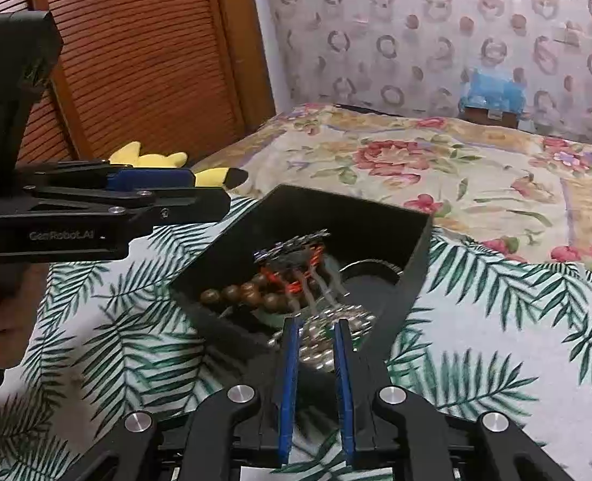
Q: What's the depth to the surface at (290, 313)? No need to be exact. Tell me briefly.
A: The depth of the surface at (290, 313) is 21 cm.
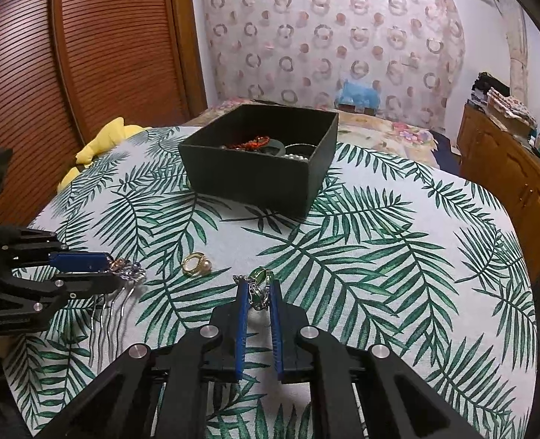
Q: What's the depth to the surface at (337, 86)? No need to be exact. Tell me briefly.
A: The depth of the surface at (337, 86) is 171 cm.
